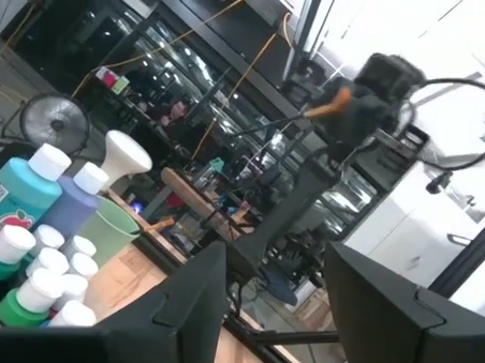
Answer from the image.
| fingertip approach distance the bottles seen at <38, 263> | 15.1 cm |
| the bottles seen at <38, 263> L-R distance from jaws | 18.4 cm left |
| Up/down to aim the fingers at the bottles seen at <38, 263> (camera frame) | down |
